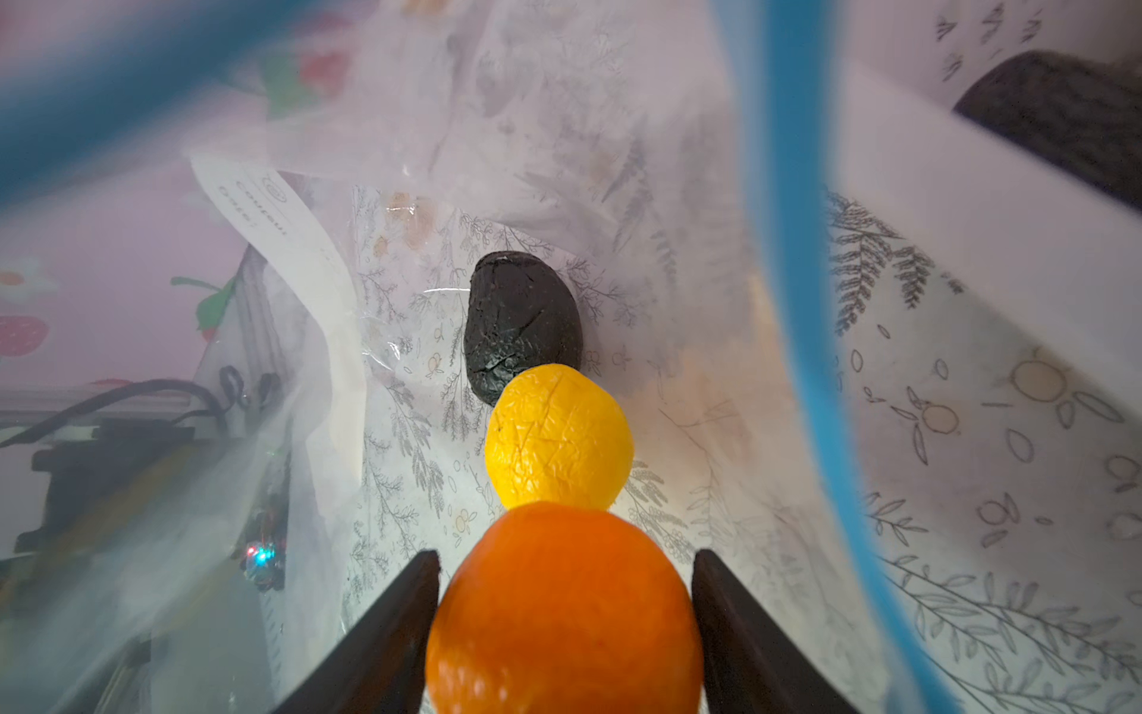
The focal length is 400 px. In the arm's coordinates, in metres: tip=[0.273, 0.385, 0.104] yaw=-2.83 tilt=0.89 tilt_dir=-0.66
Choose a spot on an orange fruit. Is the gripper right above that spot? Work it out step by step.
Orange fruit: at (565, 626)
Going straight down, the gripper lands at: (560, 575)
Offset right in the image ≈ 0.017 m
Offset up in the image ≈ 0.000 m
Image right, in the arm's axes = (cos(yaw), sin(yaw)) = (cos(-2.83), sin(-2.83)) = (-0.952, -0.307)
Image up, in the arm's axes = (-sin(yaw), cos(yaw)) = (0.307, -0.952)
Move = offset right · image right + offset up · image up = 0.017 · (-0.952, -0.307) + 0.000 · (0.307, -0.952) = (-0.016, -0.005) m
Target = tip + move = (0.273, 0.385) + (-0.016, -0.005) = (0.257, 0.380) m
Distance to move = √((-0.016)² + (-0.005)²) = 0.017 m
Lined up (within 0.02 m)? 0.017 < 0.02, so yes
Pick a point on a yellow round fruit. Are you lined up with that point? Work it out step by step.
Yellow round fruit: at (561, 442)
Going straight down, the gripper lands at: (560, 575)
Offset right in the image ≈ -0.014 m
Offset up in the image ≈ 0.029 m
Image right, in the arm's axes = (cos(yaw), sin(yaw)) = (cos(-2.83), sin(-2.83)) = (-0.952, -0.307)
Image up, in the arm's axes = (-sin(yaw), cos(yaw)) = (0.307, -0.952)
Move = offset right · image right + offset up · image up = -0.014 · (-0.952, -0.307) + 0.029 · (0.307, -0.952) = (0.022, -0.023) m
Target = tip + move = (0.273, 0.385) + (0.022, -0.023) = (0.295, 0.362) m
Distance to move = √(0.022² + (-0.023)²) = 0.032 m
Lined up (within 0.02 m)? 0.032 ≥ 0.02, so no
